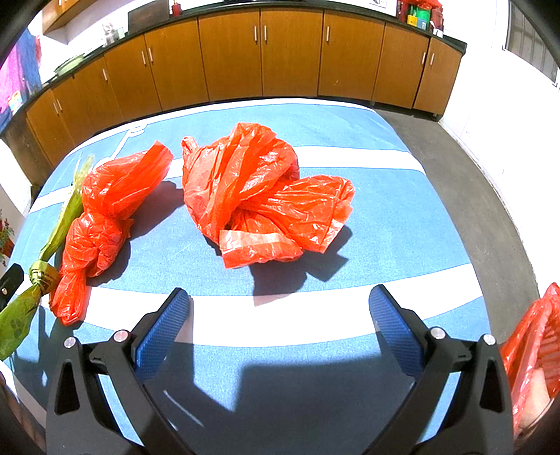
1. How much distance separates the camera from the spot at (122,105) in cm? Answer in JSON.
{"estimate_cm": 113.6}
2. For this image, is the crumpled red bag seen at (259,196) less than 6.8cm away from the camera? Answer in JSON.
{"estimate": false}
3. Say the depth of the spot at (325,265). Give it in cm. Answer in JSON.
{"estimate_cm": 12.4}
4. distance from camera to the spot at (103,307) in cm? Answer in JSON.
{"estimate_cm": 10.2}
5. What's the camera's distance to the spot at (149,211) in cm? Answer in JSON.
{"estimate_cm": 14.9}
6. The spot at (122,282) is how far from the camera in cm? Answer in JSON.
{"estimate_cm": 11.4}
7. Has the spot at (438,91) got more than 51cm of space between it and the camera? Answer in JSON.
{"estimate": true}
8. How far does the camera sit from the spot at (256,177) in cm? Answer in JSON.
{"estimate_cm": 9.7}
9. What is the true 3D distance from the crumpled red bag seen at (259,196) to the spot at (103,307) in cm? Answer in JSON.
{"estimate_cm": 13.0}
